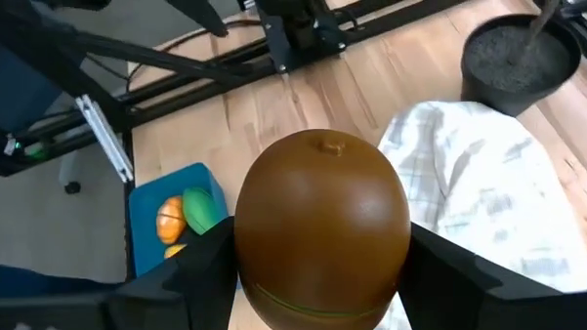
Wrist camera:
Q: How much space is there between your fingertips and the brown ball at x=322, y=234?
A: 3.7 cm
